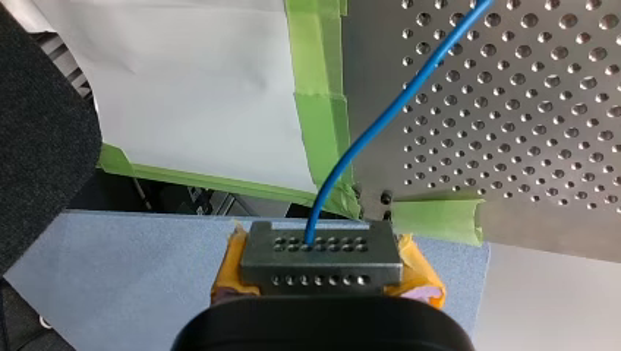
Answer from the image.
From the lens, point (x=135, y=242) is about 521 millimetres away.
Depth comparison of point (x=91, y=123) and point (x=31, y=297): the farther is point (x=31, y=297).
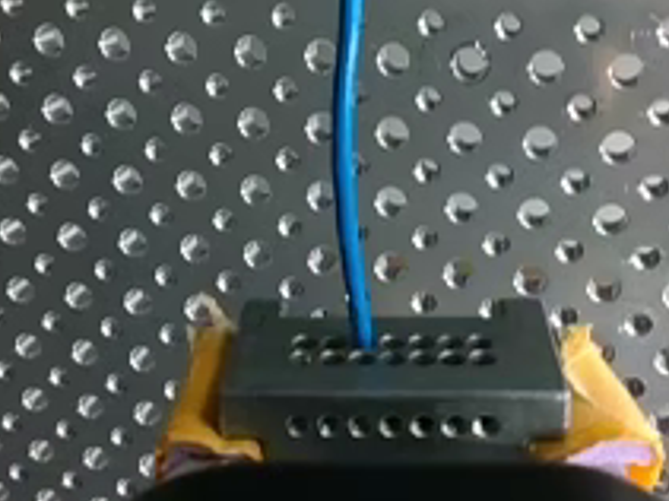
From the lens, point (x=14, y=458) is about 339 millimetres away.
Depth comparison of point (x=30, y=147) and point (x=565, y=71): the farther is point (x=30, y=147).
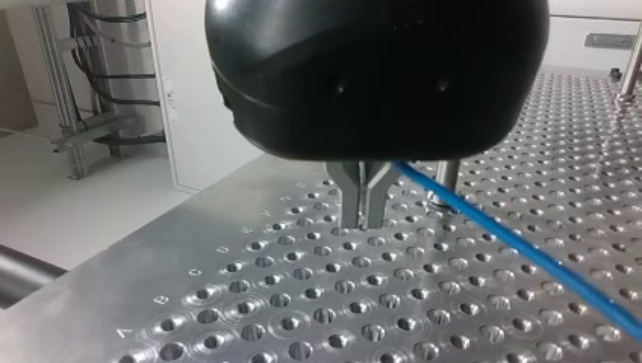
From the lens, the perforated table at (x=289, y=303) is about 186 millimetres away.
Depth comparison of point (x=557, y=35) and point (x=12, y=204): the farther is point (x=12, y=204).
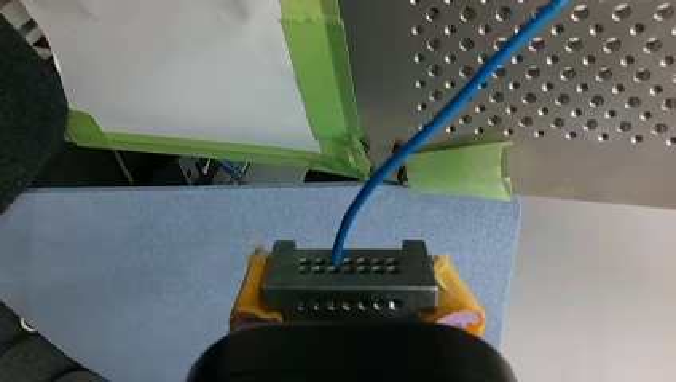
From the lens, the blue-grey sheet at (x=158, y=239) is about 501 millimetres away.
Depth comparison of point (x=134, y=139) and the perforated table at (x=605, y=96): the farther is point (x=134, y=139).
